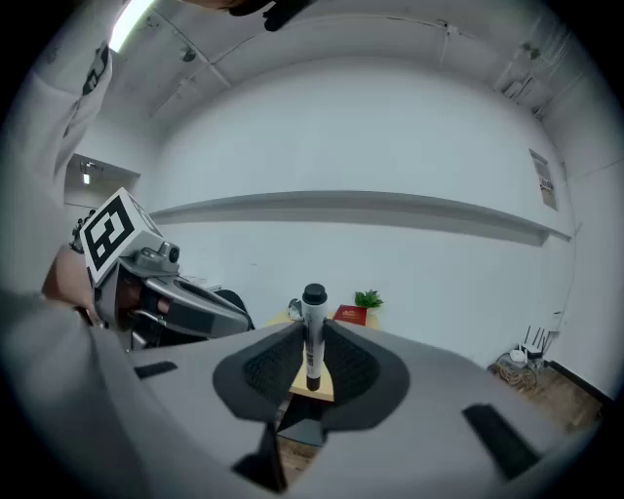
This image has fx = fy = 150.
What depth would a depth sensor at the camera report for the point at 231,279?
a: 47.5 inches
b: 22.9 inches
a: 47.5 inches
What depth would a depth sensor at the camera report for the point at 436,291?
a: 31.0 inches
b: 77.3 inches
c: 49.0 inches
d: 122.2 inches
a: 31.0 inches
What depth would a depth sensor at the camera report for the point at 335,134?
a: 18.1 inches
b: 31.4 inches
b: 31.4 inches
What depth would a depth sensor at the camera report for the point at 230,195?
a: 86.8 inches
b: 39.8 inches
b: 39.8 inches
